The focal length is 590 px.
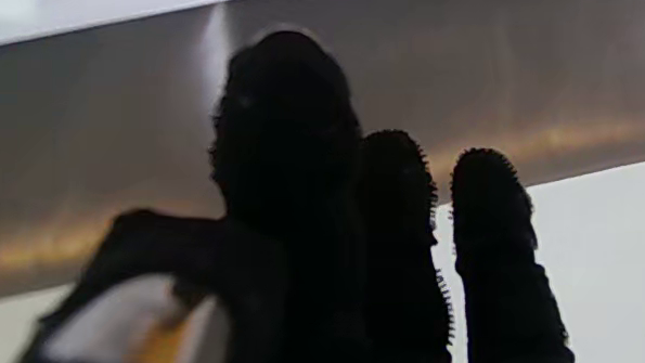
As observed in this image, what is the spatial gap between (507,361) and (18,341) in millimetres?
396

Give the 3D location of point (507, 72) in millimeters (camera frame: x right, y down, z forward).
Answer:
(141, -83, 431)

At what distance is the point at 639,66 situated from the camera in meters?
0.43

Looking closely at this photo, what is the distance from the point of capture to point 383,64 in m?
0.43

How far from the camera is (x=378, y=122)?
430 millimetres

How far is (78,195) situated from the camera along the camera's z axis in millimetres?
431

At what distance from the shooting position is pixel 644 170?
0.43 metres

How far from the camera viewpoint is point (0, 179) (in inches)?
17.06

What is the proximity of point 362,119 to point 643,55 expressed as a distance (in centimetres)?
23.0

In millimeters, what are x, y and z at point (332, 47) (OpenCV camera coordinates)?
(9, -100, 437)

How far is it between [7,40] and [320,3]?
0.21 meters

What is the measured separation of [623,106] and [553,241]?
120 mm

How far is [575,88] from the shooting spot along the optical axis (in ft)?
1.42

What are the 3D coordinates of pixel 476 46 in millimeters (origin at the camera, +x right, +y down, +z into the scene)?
(117, -103, 433)

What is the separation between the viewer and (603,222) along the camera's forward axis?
433 mm

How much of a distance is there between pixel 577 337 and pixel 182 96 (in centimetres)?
33.7

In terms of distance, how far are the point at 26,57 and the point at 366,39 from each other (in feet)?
0.79

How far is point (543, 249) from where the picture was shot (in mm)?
430
